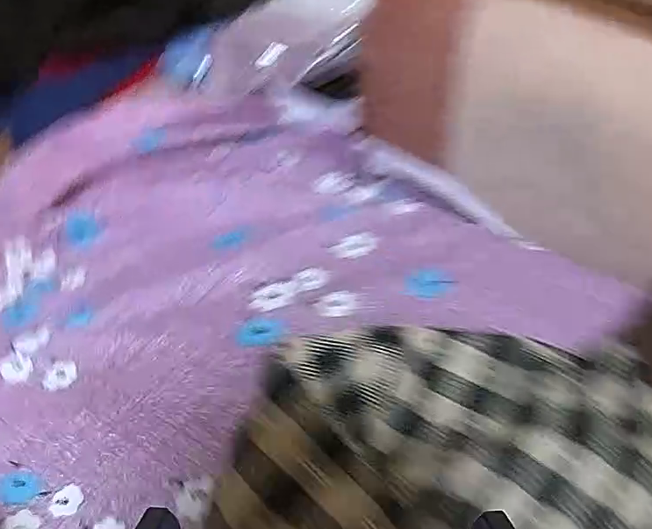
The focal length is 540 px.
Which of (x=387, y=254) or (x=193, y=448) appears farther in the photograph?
(x=387, y=254)

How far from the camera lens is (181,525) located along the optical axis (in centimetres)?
21.4

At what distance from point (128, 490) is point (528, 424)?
0.190m

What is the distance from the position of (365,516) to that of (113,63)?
0.521 m

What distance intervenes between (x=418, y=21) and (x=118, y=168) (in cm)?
24.5

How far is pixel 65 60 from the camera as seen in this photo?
522mm

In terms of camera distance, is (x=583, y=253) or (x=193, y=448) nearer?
(x=193, y=448)

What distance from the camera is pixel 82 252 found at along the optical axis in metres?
0.352

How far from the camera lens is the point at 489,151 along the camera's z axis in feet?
1.187

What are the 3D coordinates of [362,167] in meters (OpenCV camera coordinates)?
(0.028, -0.076, 0.419)

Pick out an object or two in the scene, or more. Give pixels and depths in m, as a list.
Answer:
- shirt (421, 474): 0.209 m

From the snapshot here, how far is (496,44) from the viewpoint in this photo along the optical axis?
1.085 feet

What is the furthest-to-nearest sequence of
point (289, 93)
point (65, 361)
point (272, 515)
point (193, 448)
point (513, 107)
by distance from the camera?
point (289, 93)
point (513, 107)
point (65, 361)
point (193, 448)
point (272, 515)

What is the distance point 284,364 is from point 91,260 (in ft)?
0.598

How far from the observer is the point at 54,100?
0.482 meters

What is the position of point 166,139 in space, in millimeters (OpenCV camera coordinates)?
(-122, -100, 401)

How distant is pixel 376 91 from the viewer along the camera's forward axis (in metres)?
0.410

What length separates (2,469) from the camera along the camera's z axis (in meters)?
0.236
